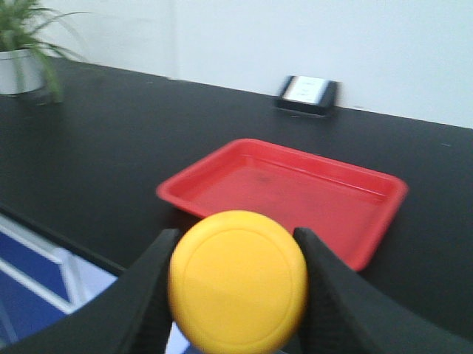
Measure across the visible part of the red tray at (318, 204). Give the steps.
Real size ≈ 33.4 cm
Opposite edges: (196, 162), (386, 227)
Size in pixels = √((386 - 196)² + (227 - 162)²) = 201 px
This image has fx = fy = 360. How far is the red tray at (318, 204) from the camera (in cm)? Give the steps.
Depth = focal length × real size / size in pixels = 360 × 33.4 / 201 = 59.8 cm
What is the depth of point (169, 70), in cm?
128.7
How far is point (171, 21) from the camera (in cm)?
119.9
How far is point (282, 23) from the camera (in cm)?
100.4
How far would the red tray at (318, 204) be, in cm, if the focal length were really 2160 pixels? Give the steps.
Depth = focal length × real size / size in pixels = 2160 × 33.4 / 201 = 358.9 cm
